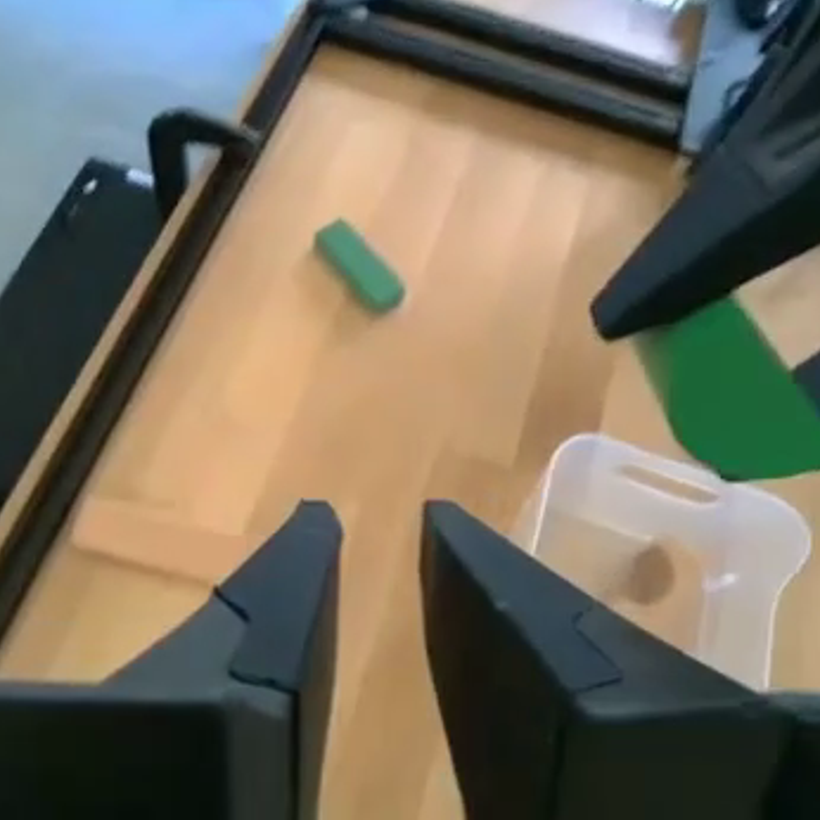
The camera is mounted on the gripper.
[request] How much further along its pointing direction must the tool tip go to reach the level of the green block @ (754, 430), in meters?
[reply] Approx. 0.035m
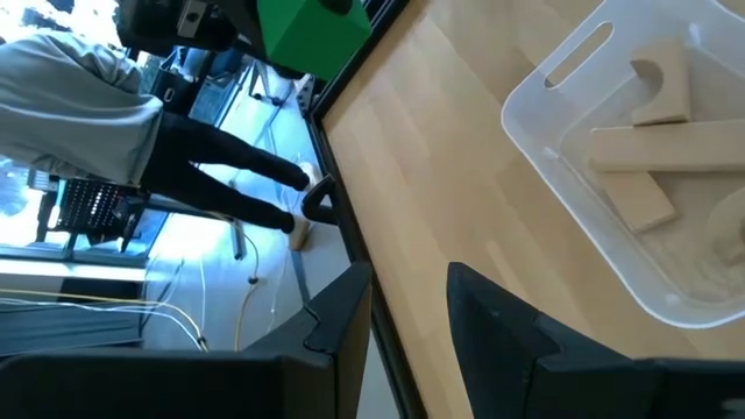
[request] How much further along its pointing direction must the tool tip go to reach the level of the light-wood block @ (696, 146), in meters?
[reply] Approx. 0.150m
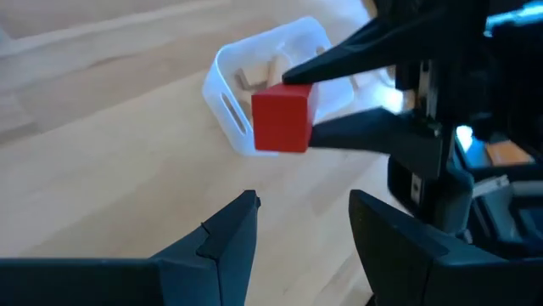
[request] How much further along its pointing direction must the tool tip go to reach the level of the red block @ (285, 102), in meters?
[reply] Approx. 0.027m
